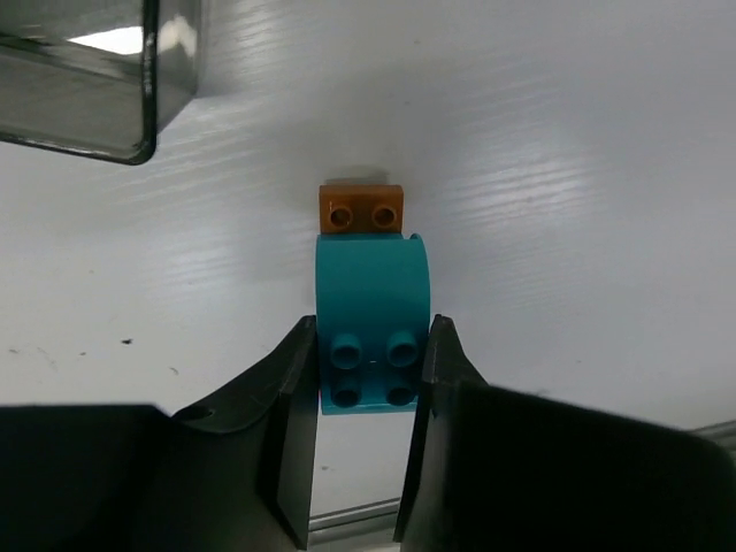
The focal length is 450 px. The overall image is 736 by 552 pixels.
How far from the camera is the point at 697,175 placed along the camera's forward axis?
0.19 meters

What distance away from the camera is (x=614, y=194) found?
0.636 feet

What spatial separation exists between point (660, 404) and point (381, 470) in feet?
0.57

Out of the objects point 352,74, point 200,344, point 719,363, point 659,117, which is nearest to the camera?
point 352,74

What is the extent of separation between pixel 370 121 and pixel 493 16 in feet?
0.18

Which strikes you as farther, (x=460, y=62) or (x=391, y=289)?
(x=460, y=62)

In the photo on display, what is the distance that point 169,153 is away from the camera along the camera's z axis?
0.16m

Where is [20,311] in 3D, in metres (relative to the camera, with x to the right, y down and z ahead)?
(-0.149, 0.013, 0.191)

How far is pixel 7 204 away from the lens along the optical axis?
16.7 cm

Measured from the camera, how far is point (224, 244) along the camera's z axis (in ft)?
0.61

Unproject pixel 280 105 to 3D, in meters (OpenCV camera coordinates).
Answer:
(-0.031, -0.062, 0.160)

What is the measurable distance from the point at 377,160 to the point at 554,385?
0.17 metres

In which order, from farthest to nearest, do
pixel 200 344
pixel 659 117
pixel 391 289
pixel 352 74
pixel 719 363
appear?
pixel 719 363, pixel 200 344, pixel 659 117, pixel 352 74, pixel 391 289

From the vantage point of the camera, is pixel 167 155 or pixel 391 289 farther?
pixel 167 155

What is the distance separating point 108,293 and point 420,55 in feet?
0.52

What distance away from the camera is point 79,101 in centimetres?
11.3

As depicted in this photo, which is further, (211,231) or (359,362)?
(211,231)

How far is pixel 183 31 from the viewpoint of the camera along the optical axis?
13.6 cm

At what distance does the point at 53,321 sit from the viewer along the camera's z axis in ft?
0.64

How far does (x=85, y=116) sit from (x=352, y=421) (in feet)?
0.64

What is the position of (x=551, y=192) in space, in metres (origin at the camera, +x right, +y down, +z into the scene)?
(0.077, -0.037, 0.190)

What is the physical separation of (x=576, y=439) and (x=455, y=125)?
152 millimetres

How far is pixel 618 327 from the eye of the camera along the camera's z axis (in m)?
0.23
